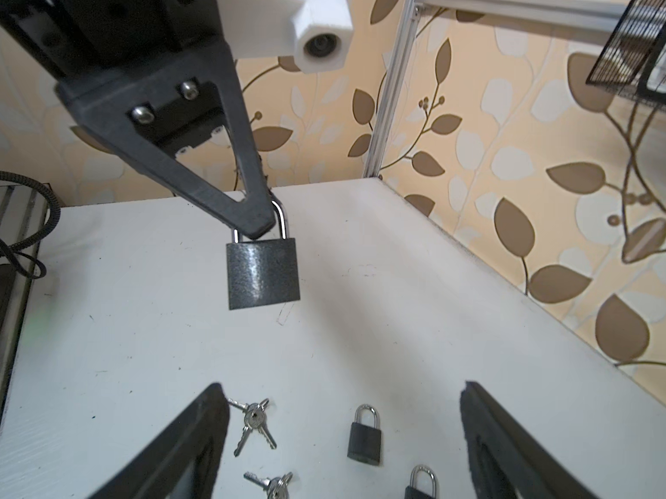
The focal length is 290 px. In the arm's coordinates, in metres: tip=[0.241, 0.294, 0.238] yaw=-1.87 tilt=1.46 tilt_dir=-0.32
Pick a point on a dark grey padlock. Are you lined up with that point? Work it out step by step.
Dark grey padlock: at (262, 276)
Spot straight below the gripper: below the image
Gap right in the image ≈ -0.036 m
Gap up in the image ≈ 0.049 m
Image right, in the arm's axes = (cos(yaw), sin(yaw)) = (cos(-1.87), sin(-1.87)) = (-0.295, -0.956)
Image up, in the arm's axes = (-sin(yaw), cos(yaw)) = (0.956, -0.295)
Move = gap right · image right + gap up · image up = -0.036 · (-0.295, -0.956) + 0.049 · (0.956, -0.295) = (0.057, 0.020) m
Goal = tip + move = (0.241, 0.294) + (0.057, 0.020) = (0.298, 0.314) m
Length of the move = √(0.057² + 0.020²) = 0.060 m
Lined up (within 0.02 m)? 0.060 ≥ 0.02, so no
